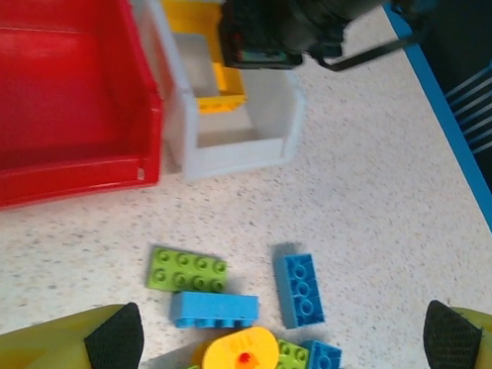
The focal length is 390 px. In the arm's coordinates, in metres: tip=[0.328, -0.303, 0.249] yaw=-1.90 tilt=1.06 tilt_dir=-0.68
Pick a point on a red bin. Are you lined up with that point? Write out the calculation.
Red bin: at (61, 180)
Going straight down, the gripper lands at: (112, 362)
Error right in the picture ≈ -0.063 m
Error up in the picture ≈ 0.111 m
Picture right, in the arm's axes = (cos(yaw), sin(yaw)) = (cos(-1.90), sin(-1.90)) = (-0.323, -0.946)
Picture up, in the arm's axes = (-sin(yaw), cos(yaw)) = (0.946, -0.323)
Move = error right × picture right + error up × picture up = -0.063 × (-0.323, -0.946) + 0.111 × (0.946, -0.323) = (0.125, 0.024) m
Target = tip + move = (0.328, -0.303) + (0.125, 0.024) = (0.453, -0.279) m
Length of the move = √(0.125² + 0.024²) = 0.127 m
Lined up (within 0.02 m)? 0.127 ≥ 0.02, so no
